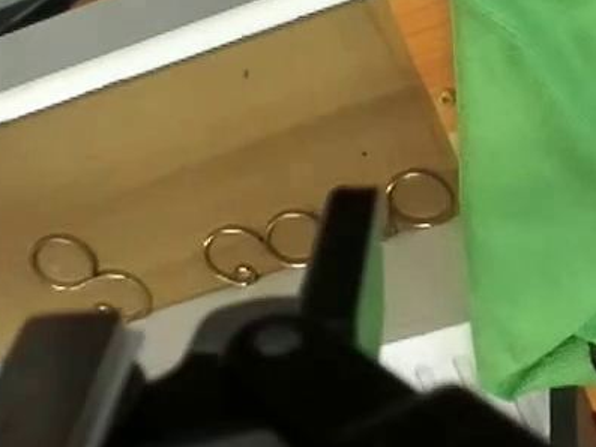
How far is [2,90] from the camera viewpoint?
53.6cm

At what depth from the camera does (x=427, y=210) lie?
576 millimetres

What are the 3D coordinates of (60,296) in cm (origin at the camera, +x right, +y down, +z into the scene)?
(-12.8, 3.9, 65.7)

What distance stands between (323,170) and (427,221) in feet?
0.200

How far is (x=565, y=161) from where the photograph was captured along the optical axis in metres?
0.416

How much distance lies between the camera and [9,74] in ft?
1.850

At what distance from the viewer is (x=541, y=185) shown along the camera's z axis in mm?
425

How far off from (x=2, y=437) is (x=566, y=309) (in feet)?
1.196

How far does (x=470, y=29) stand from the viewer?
398 millimetres

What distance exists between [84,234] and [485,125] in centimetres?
28.2

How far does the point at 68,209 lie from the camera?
623 millimetres

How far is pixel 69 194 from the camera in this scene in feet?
2.028

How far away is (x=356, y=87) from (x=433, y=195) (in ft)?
0.241

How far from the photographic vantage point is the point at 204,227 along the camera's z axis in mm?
609

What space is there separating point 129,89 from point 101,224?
3.38 inches

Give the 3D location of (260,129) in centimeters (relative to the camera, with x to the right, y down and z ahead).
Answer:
(-1.8, -4.8, 56.8)

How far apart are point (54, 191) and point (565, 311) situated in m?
0.298

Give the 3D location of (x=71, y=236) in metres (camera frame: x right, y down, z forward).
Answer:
(-0.119, 0.005, 0.632)
